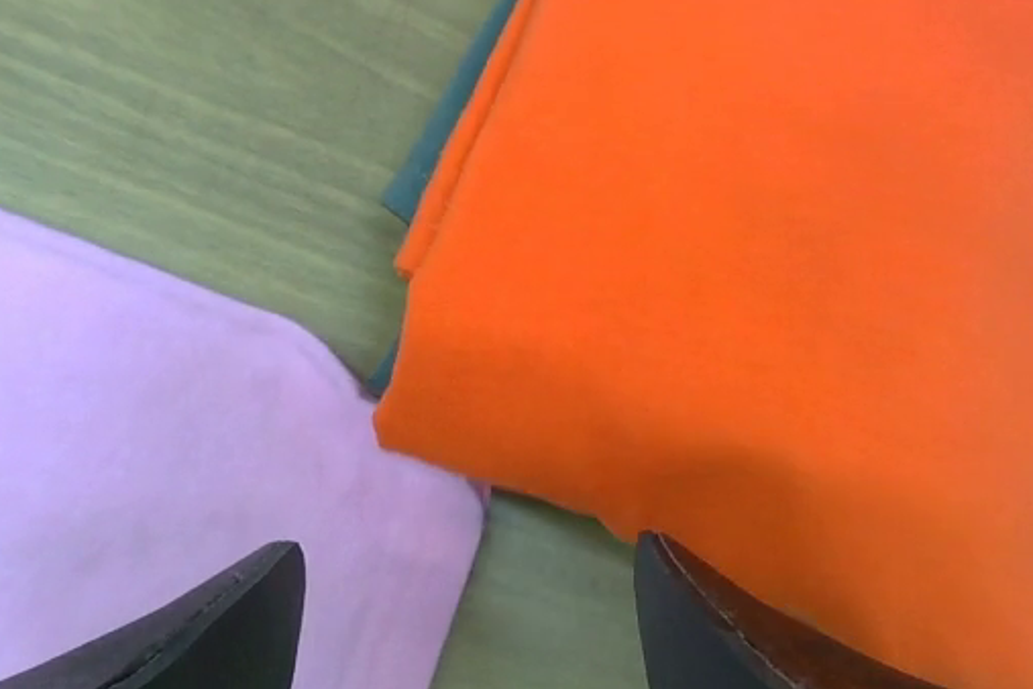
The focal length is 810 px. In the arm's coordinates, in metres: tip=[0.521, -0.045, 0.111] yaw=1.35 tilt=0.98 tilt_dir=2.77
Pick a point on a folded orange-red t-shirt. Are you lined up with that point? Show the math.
Folded orange-red t-shirt: at (797, 261)
Going straight down, the gripper lands at: (414, 543)
Gap right in the image ~ 0.073 m
Gap up in the image ~ 0.060 m
Image right, in the arm's axes = (cos(yaw), sin(yaw)) = (cos(1.35), sin(1.35)) = (0.219, 0.976)
Image up, in the arm's axes = (-sin(yaw), cos(yaw)) = (-0.976, 0.219)
Move = gap right * image right + gap up * image up = 0.073 * (0.219, 0.976) + 0.060 * (-0.976, 0.219) = (-0.043, 0.084) m
Target = tip + move = (0.521, -0.045) + (-0.043, 0.084) = (0.478, 0.039) m
Length of the move = sqrt((-0.043)**2 + 0.084**2) = 0.094 m
Lined up (within 0.02 m)? 0.094 >= 0.02, so no
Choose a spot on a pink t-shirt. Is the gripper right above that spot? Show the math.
Pink t-shirt: at (86, 427)
Going straight down, the gripper lands at: (414, 543)
Gap right in the image ~ -0.087 m
Gap up in the image ~ 0.032 m
Image right, in the arm's axes = (cos(yaw), sin(yaw)) = (cos(1.35), sin(1.35)) = (0.219, 0.976)
Image up, in the arm's axes = (-sin(yaw), cos(yaw)) = (-0.976, 0.219)
Move = gap right * image right + gap up * image up = -0.087 * (0.219, 0.976) + 0.032 * (-0.976, 0.219) = (-0.050, -0.078) m
Target = tip + move = (0.521, -0.045) + (-0.050, -0.078) = (0.471, -0.123) m
Length of the move = sqrt((-0.050)**2 + (-0.078)**2) = 0.093 m
Lined up (within 0.02 m)? 0.093 >= 0.02, so no
